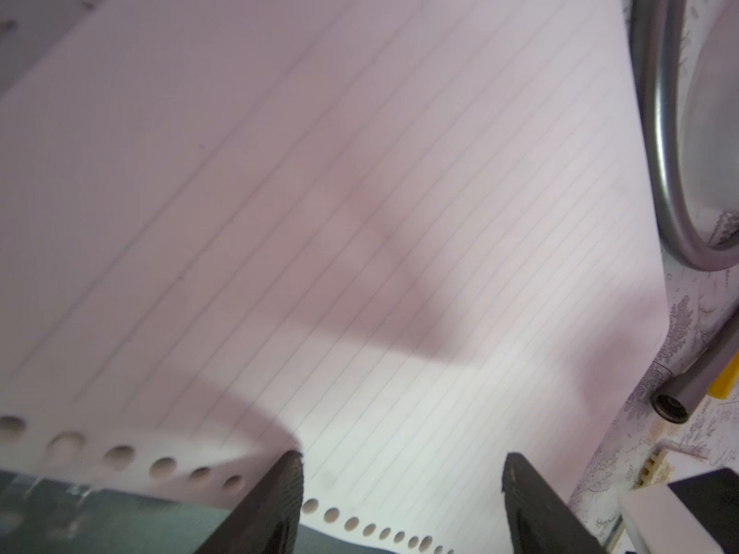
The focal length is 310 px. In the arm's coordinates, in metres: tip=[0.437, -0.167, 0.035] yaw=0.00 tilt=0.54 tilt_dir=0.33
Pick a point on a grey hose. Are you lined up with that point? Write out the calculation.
Grey hose: pixel (659, 143)
Spot straight below the gripper: (384, 424)
Offset right in the picture ≈ 0.112 m
Offset up in the picture ≈ 0.089 m
Picture right, in the arm's axes = (cos(yaw), sin(yaw)) = (cos(0.00), sin(0.00)) = (1.000, 0.000)
Picture up, in the arm's axes = (-sin(yaw), cos(yaw)) = (0.000, 1.000)
Move = offset right × picture right + offset up × picture up = 0.112 × (1.000, 0.000) + 0.089 × (0.000, 1.000) = (0.112, 0.089) m
Goal = tip + move = (0.437, -0.167) + (0.112, 0.089) = (0.549, -0.078) m
Length of the move = √(0.112² + 0.089²) = 0.143 m
Lined up (within 0.02 m)? 0.143 ≥ 0.02, so no
